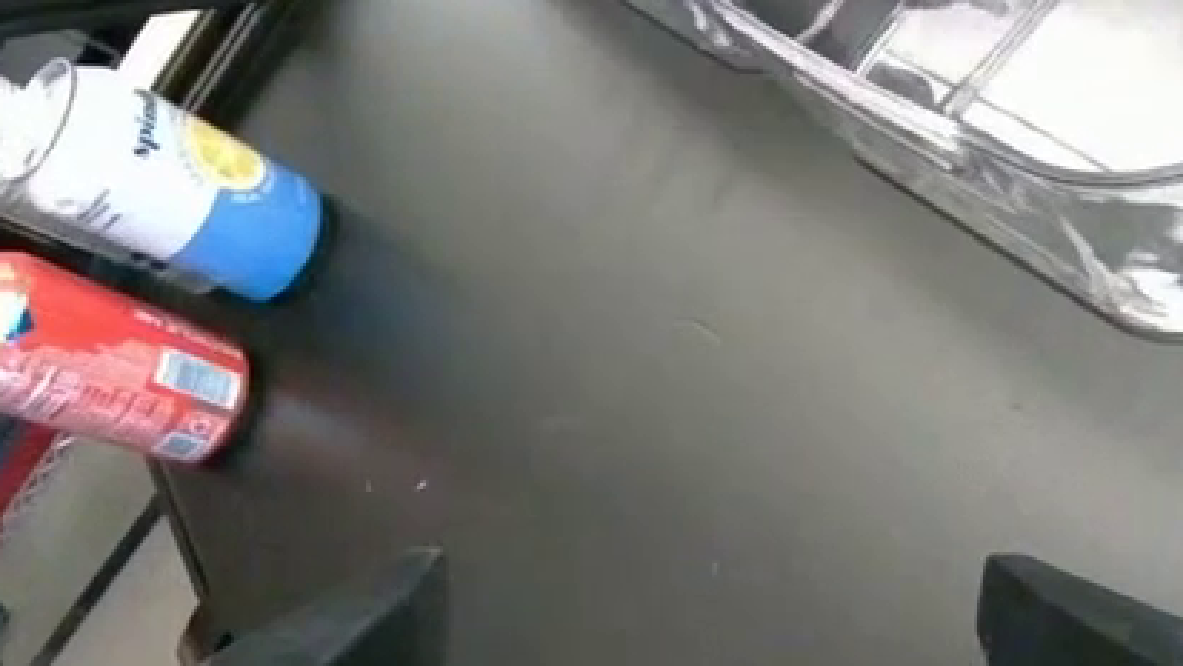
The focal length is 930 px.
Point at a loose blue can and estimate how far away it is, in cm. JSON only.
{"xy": [98, 170], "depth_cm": 36.9}
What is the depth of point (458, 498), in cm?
35.5
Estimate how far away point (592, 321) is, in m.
0.341
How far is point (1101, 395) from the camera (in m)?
0.236
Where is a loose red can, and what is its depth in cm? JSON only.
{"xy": [87, 370], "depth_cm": 38.3}
